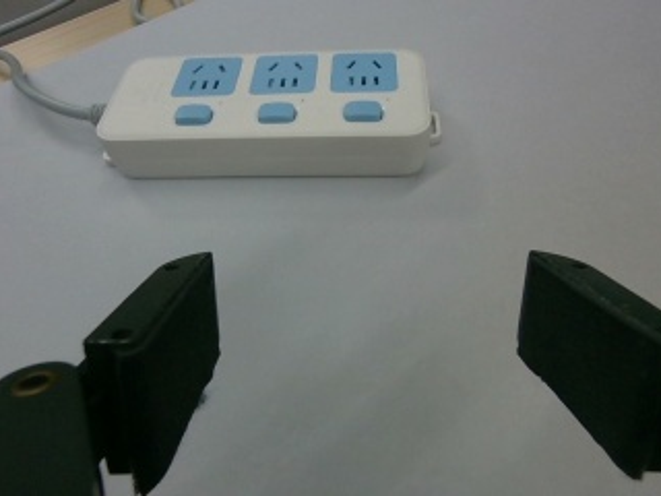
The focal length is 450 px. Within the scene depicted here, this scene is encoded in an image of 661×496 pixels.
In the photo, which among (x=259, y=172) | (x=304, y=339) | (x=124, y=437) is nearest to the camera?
(x=124, y=437)

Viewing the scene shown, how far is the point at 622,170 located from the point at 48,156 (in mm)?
318

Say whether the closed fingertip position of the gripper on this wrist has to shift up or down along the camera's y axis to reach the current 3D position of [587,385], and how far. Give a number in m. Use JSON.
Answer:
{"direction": "down", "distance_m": 0.017}

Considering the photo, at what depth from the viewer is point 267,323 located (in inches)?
7.52

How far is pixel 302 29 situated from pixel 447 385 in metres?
0.268

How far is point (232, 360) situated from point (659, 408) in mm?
147

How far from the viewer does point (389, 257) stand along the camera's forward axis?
0.207 metres

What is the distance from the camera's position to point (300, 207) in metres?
0.226

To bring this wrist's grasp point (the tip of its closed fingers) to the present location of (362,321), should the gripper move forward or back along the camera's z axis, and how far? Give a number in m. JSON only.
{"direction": "forward", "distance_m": 0.076}

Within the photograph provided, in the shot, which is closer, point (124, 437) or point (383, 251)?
point (124, 437)

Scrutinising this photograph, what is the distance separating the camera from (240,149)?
221mm

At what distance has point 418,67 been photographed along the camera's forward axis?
0.776 ft

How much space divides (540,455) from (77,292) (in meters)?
0.202

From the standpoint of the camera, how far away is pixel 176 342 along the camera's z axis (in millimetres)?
79

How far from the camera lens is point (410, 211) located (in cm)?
22.2

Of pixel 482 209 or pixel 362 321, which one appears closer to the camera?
pixel 362 321

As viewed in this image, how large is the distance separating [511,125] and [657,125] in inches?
3.23

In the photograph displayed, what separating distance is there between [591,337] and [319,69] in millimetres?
203

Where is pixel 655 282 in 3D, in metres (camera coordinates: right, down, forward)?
(0.141, 0.015, 0.192)

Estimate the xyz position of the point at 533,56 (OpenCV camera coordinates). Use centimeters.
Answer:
(13.4, -12.6, 29.3)

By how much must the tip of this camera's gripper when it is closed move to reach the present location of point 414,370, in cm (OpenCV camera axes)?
(2.2, 4.1, 6.2)

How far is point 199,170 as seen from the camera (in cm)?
23.4

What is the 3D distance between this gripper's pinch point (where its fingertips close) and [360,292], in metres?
0.085

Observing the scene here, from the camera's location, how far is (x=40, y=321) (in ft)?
0.646

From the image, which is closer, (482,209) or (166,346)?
(166,346)

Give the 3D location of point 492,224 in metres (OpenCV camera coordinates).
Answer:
(0.078, -0.011, 0.215)

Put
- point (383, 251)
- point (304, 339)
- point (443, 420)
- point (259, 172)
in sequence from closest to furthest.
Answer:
1. point (443, 420)
2. point (304, 339)
3. point (383, 251)
4. point (259, 172)
